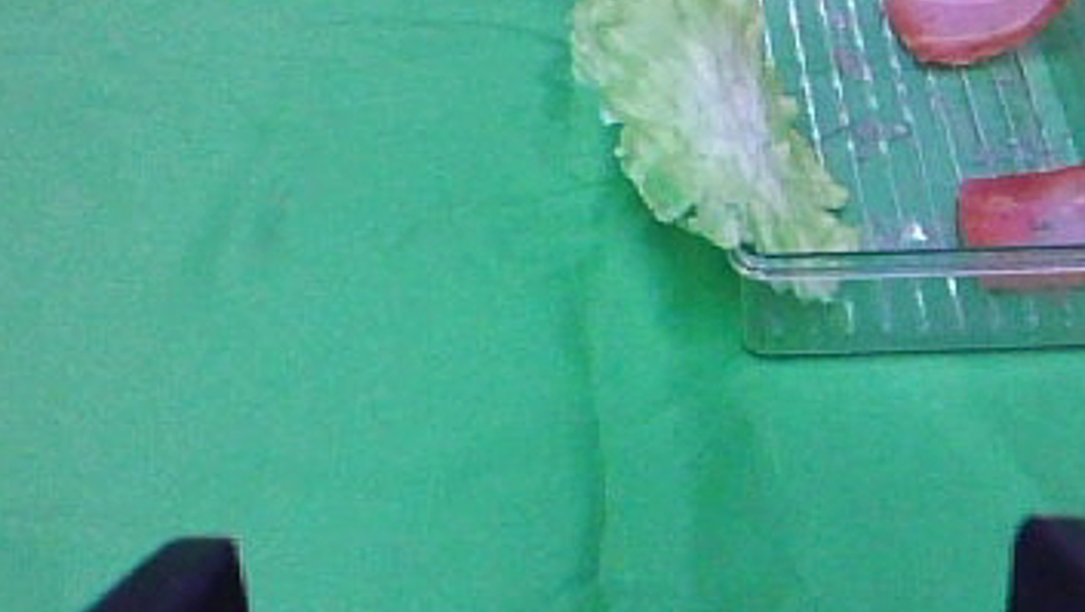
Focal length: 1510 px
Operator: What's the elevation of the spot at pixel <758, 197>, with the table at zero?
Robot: 45 millimeters
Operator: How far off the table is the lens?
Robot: 358 millimeters
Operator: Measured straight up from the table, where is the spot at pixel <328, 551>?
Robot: 0 millimeters
